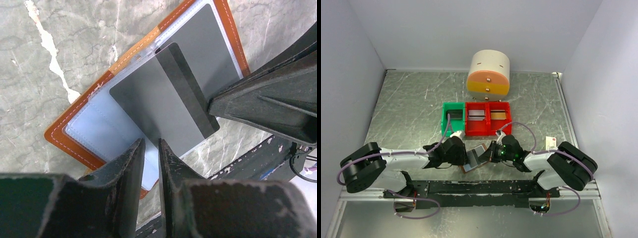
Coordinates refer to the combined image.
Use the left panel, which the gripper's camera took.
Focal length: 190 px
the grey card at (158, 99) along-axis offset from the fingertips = 2cm
